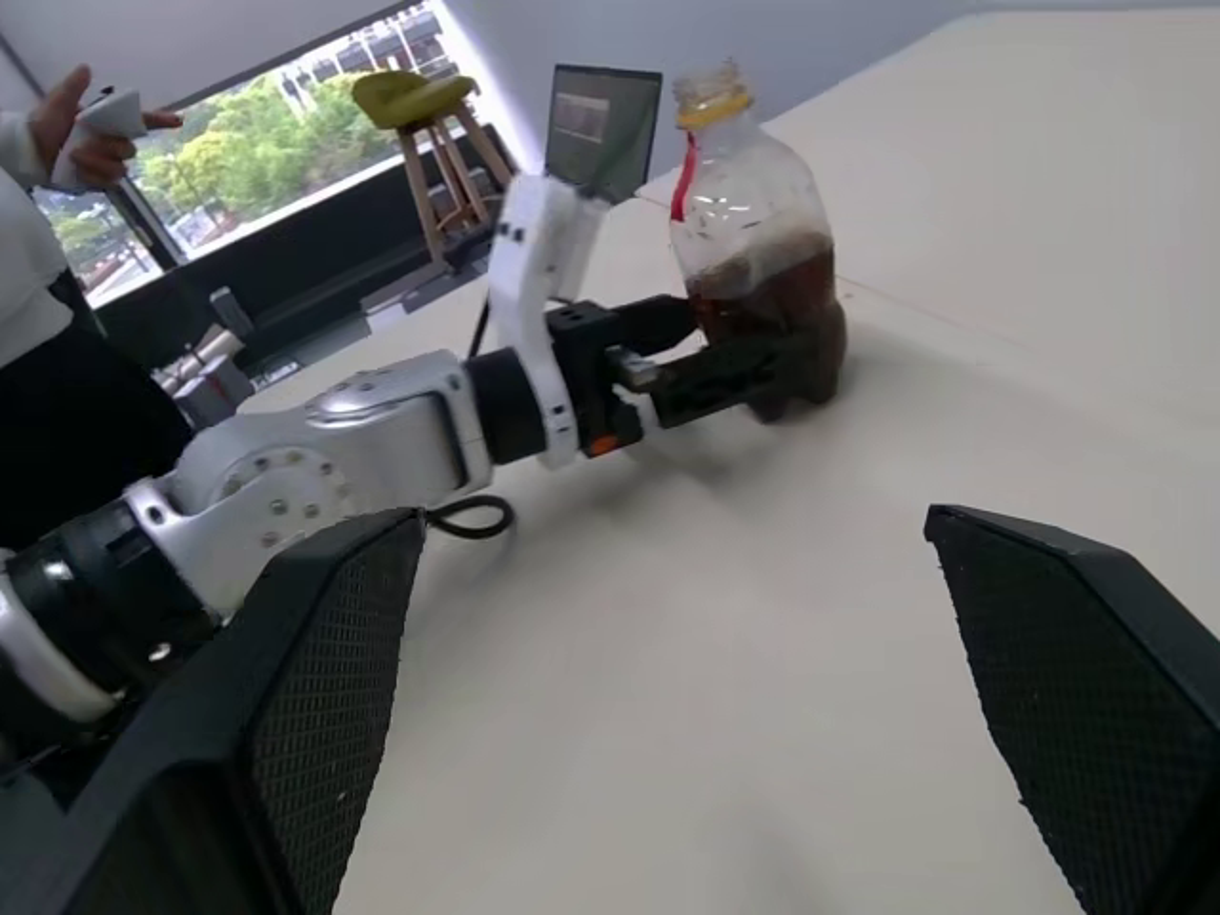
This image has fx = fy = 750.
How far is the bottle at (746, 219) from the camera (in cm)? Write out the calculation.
Physical size ≈ 14.2 cm
Endpoints: (702, 76), (801, 396)
Size in the image = √((801 - 702)² + (396 - 76)²) = 335 px
Distance from the camera = focal length · physical size / size in the image = 750 · 14.2 / 335 = 31.8 cm
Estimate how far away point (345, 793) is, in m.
0.07
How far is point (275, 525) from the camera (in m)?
0.27
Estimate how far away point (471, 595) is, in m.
0.35
